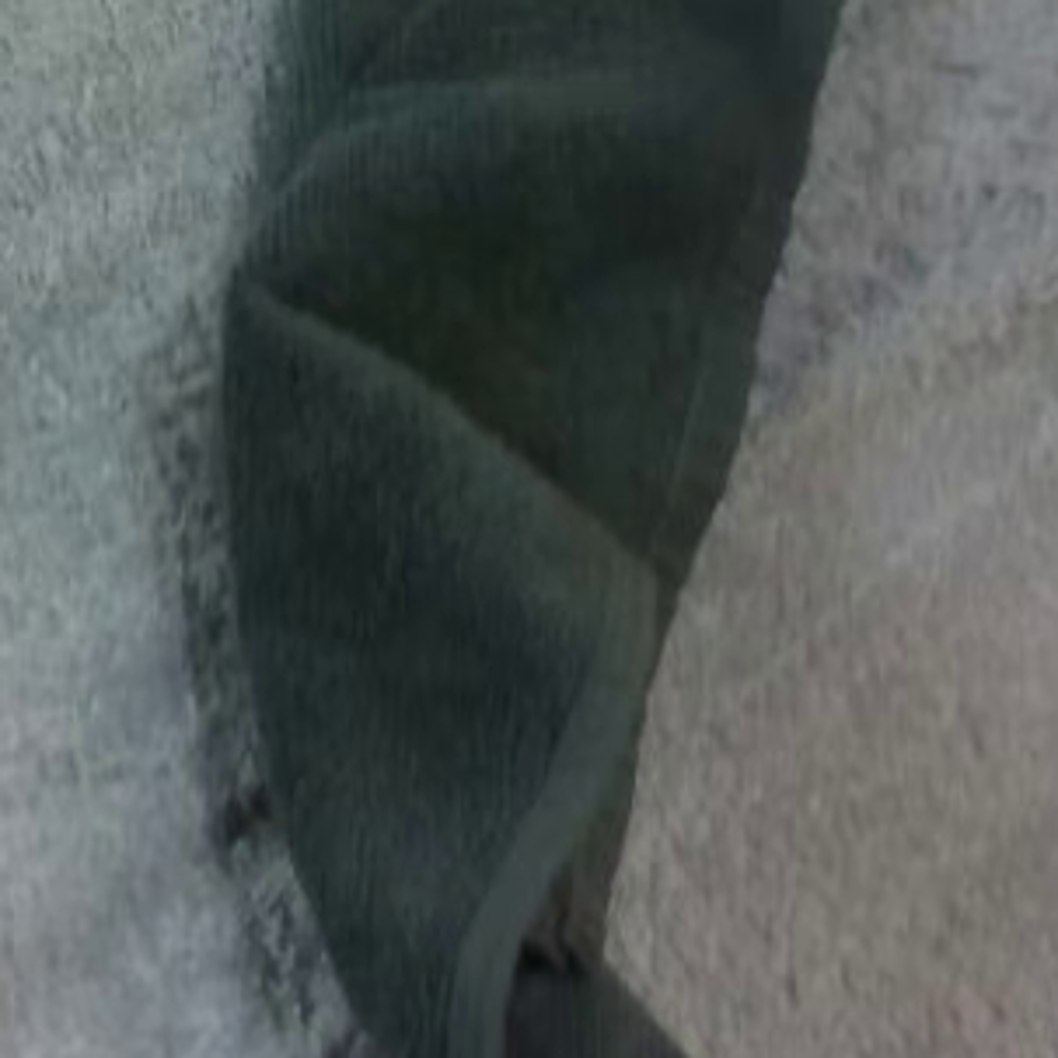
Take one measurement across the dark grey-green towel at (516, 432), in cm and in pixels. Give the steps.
Physical span: about 9.1 cm
Edge pixels: (224, 413), (733, 447)
Span in pixels = sqrt((733 - 224)^2 + (447 - 413)^2) = 510 px
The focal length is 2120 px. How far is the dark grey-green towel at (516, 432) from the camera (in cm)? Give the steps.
Distance from the camera = focal length * physical span / span in pixels = 2120 * 9.1 / 510 = 37.8 cm
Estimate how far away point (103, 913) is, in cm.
33.8
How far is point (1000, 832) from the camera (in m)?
0.372
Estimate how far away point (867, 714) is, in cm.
37.8
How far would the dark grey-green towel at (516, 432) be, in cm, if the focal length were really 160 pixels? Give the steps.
Distance from the camera = focal length * physical span / span in pixels = 160 * 9.1 / 510 = 2.9 cm
